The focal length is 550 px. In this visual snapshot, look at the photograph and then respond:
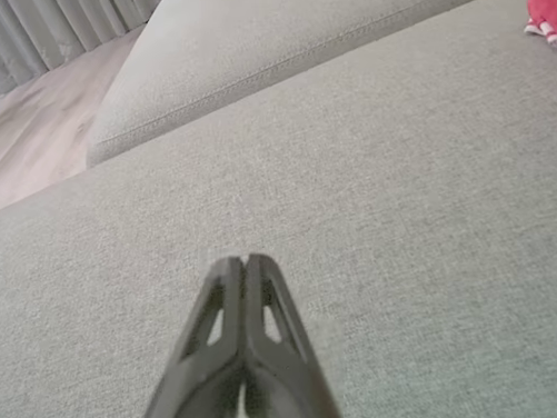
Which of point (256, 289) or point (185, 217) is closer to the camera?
point (256, 289)

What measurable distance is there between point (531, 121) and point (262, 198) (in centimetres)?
13.3

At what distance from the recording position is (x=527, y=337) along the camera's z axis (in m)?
0.179

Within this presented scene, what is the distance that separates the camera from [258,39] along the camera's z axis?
0.691 metres

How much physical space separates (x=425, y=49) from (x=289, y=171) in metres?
0.151

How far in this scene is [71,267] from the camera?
31.6 cm

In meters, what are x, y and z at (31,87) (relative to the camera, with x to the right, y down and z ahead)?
(-1.600, -0.791, 3.458)

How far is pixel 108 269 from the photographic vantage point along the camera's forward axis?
11.68 inches

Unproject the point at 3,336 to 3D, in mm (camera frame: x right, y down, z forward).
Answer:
(-150, 70, 286)

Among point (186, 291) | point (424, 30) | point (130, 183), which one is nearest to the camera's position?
point (186, 291)

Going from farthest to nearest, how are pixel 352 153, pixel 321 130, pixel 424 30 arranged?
pixel 424 30 → pixel 321 130 → pixel 352 153

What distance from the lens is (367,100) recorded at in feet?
1.130

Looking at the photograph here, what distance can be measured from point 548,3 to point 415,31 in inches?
6.05

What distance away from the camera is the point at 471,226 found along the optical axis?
0.223m

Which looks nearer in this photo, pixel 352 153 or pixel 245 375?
pixel 245 375

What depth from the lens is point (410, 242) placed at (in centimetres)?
22.7

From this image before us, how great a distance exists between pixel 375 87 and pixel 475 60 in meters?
0.060

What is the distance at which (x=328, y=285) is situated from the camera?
226 mm

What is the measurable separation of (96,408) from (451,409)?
140 millimetres

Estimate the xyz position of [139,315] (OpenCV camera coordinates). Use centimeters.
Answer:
(-6.6, 5.1, 25.5)

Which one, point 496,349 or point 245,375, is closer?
point 245,375

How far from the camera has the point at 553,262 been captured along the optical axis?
196 millimetres

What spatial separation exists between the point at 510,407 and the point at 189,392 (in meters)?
0.127
